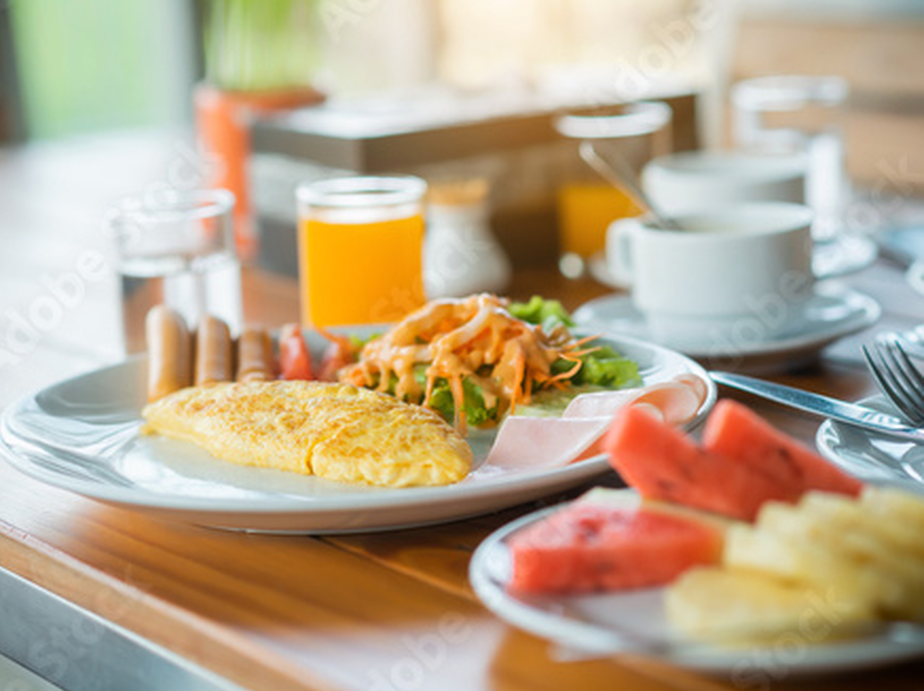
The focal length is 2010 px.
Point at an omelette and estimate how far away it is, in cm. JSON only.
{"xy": [316, 432], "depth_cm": 80.9}
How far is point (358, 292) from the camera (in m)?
1.064
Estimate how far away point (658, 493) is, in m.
0.680
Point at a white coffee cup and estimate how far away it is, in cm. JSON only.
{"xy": [717, 271], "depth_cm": 96.7}
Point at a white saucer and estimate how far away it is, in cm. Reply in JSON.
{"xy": [747, 349], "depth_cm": 96.2}
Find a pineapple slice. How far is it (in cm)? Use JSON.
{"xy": [755, 607], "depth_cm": 62.3}
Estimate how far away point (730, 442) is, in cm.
67.9
